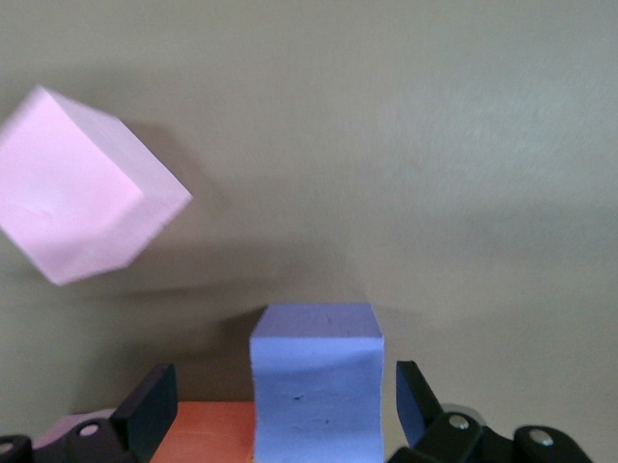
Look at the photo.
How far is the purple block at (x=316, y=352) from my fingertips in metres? 0.015 m
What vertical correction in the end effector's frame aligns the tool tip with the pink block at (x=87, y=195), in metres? up: 0.076 m
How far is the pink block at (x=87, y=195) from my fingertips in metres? 0.115 m
